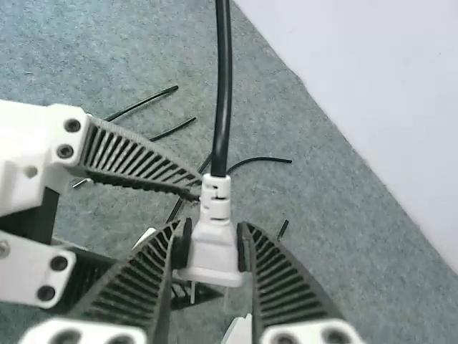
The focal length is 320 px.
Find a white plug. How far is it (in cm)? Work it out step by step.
Location: (213, 254)
Endpoints: (209, 283), (226, 176)
Size in pixels = √((226 - 209)² + (283 - 176)²) = 108 px
Real size ≈ 3.7 cm
Depth = focal length × real size / size in pixels = 320 × 3.7 / 108 = 11.0 cm
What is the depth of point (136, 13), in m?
0.519
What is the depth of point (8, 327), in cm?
27.0
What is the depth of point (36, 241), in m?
0.123
